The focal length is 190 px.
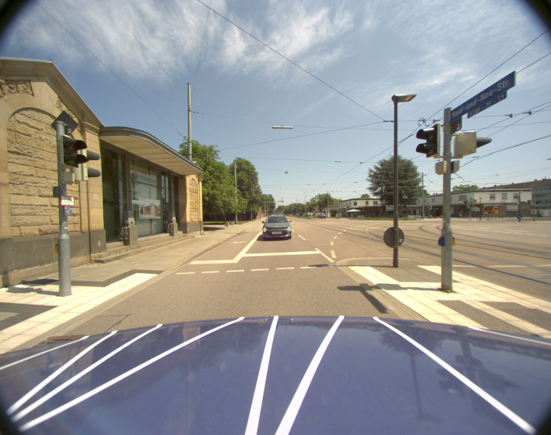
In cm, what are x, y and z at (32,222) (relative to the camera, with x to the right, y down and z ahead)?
(-588, 6, 465)

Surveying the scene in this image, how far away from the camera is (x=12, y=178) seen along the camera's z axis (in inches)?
170

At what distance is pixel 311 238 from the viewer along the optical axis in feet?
39.7

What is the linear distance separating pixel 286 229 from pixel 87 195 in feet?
30.4

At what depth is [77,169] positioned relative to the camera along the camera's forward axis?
3749mm

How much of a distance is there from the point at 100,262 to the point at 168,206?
6733mm

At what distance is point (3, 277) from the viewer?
4067 millimetres

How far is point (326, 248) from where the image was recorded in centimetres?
869

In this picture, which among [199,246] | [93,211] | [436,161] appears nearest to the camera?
[436,161]

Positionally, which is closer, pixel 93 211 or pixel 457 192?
pixel 93 211

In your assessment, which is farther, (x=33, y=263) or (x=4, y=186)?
(x=33, y=263)

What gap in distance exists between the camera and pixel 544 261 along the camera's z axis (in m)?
6.01

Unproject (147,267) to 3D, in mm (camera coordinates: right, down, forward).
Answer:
(-4217, 1577, 6316)

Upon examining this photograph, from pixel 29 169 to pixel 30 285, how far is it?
274 centimetres

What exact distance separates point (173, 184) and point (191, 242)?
3844mm

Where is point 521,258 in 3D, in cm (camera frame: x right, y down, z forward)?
(830, 132, 656)

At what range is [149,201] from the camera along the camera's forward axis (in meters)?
9.86

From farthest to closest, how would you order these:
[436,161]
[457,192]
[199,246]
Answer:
[457,192]
[199,246]
[436,161]

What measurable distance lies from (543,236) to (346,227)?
1245 centimetres

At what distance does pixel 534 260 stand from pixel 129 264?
13.4m

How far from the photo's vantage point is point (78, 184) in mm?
3960

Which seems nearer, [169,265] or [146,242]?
[169,265]

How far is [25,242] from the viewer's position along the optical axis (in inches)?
178
